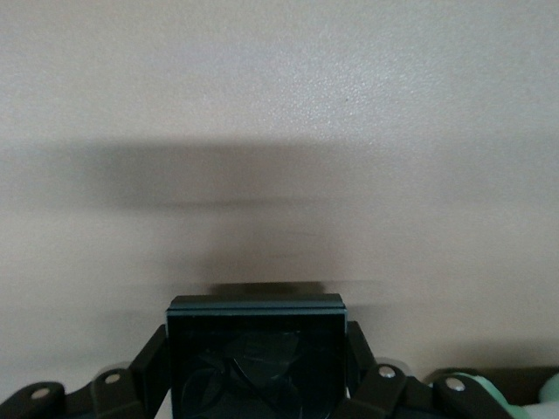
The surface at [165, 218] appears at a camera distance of 15.0 centimeters.
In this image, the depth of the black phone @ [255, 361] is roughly 12.9 centimeters.
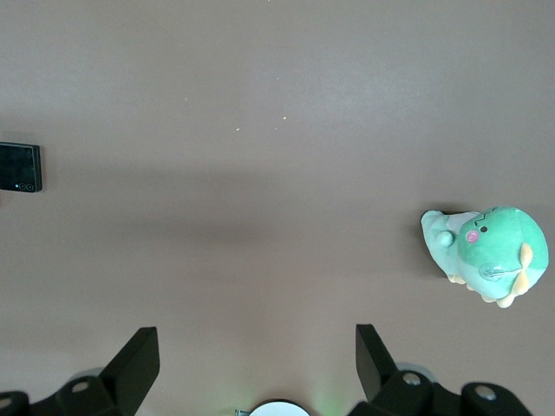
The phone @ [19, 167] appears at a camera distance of 57.8 centimeters.
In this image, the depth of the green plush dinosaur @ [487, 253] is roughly 42.3 centimeters.
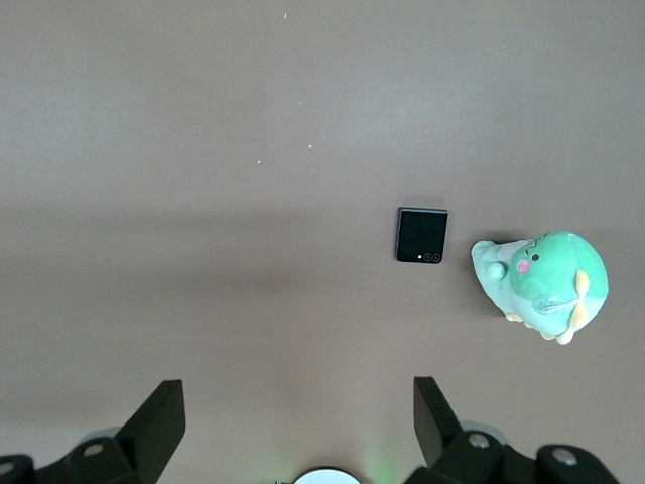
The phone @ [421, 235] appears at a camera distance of 59.4 centimeters.
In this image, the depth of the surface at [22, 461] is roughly 9.9 centimeters.
